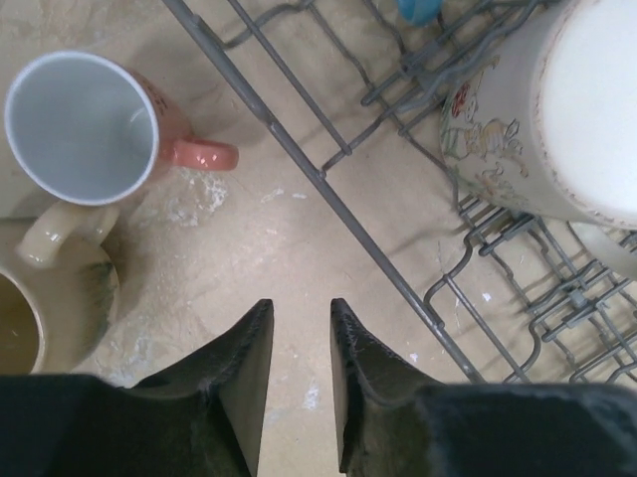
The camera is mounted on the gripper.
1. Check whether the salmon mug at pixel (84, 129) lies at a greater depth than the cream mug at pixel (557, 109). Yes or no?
Yes.
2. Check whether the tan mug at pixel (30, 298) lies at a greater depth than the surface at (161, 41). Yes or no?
No.
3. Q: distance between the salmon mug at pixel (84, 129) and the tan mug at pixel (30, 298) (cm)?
Just about 9.4 cm.
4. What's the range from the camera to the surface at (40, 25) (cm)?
About 24.3 cm from the camera.
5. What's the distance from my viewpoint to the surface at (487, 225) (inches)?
Roughly 10.5 in from the viewpoint.
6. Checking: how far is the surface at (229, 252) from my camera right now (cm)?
The depth is 27.9 cm.
